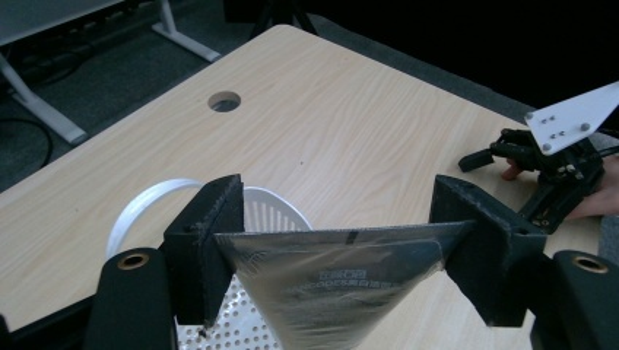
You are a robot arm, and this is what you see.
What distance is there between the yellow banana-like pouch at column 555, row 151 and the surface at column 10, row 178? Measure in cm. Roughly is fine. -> This photo doesn't show any yellow banana-like pouch.
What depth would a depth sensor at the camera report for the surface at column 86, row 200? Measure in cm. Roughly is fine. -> 37 cm
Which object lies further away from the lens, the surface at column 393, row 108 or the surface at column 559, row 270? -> The surface at column 393, row 108
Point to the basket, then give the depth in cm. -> column 251, row 321, 29 cm
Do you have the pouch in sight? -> Yes
